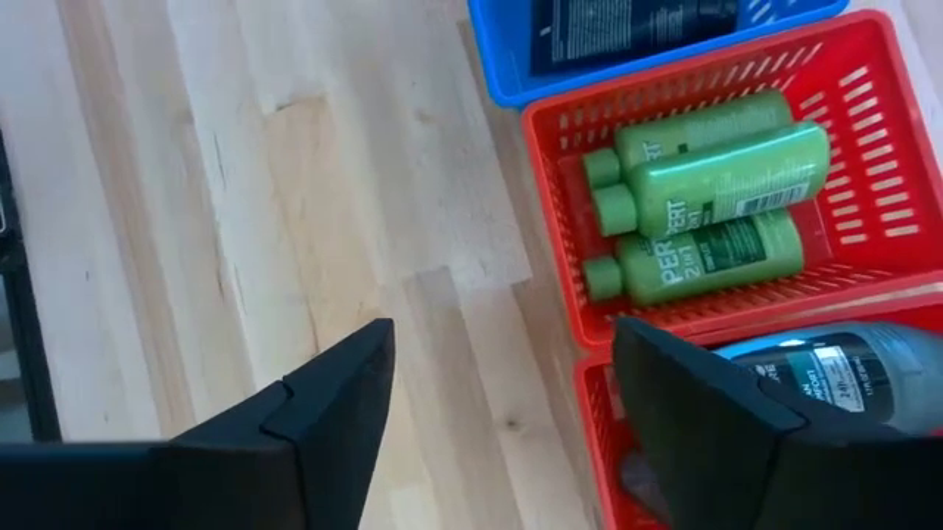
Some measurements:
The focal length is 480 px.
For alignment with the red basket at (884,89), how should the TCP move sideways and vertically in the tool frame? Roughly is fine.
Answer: Right: 16 cm / up: 5 cm.
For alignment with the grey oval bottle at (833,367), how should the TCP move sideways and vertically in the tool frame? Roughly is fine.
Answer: Right: 12 cm / down: 4 cm.
